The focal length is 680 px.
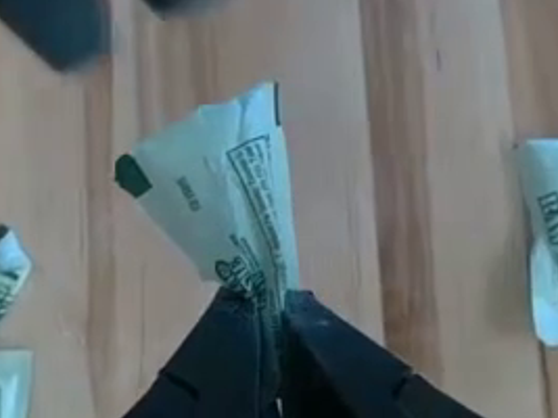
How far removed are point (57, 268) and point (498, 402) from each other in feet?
0.48

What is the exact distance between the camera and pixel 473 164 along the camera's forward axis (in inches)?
8.61

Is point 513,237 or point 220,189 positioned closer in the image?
point 220,189

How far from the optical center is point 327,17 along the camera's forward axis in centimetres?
23.1

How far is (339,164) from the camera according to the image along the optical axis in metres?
0.22

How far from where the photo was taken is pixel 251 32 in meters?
0.23

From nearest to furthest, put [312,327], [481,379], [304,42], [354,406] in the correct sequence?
1. [354,406]
2. [312,327]
3. [481,379]
4. [304,42]

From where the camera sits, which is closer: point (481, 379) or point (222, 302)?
point (222, 302)

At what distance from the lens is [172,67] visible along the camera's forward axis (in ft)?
0.77

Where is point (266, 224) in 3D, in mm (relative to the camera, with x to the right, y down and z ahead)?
(-2, 2, 101)

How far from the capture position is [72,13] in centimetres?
12.0

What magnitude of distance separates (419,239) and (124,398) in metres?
0.11

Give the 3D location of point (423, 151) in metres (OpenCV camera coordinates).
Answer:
(0.045, -0.018, 0.221)

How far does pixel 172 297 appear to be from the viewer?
22.4 centimetres

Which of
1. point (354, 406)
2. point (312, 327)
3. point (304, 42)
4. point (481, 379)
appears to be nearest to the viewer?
point (354, 406)

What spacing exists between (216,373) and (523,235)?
16.0cm

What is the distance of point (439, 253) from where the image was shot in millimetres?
216

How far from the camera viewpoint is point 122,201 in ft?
0.76

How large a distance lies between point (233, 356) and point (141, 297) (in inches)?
5.96

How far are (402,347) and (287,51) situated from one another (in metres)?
0.10

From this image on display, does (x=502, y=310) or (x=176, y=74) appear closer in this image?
(x=502, y=310)

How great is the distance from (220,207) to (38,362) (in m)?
0.16

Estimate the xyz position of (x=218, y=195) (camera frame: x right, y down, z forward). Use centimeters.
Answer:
(-0.9, -0.2, 10.0)
